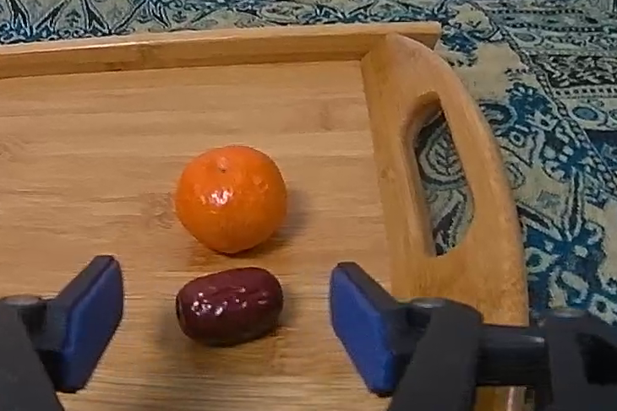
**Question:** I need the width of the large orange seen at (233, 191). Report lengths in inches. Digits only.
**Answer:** 1.4

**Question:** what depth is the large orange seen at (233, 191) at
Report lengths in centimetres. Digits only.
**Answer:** 20.0

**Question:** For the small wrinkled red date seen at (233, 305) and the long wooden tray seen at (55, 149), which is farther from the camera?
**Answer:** long wooden tray

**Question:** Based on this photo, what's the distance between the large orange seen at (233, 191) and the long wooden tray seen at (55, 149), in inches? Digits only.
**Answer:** 4.5

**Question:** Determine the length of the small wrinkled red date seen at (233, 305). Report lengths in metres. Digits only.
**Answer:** 0.031

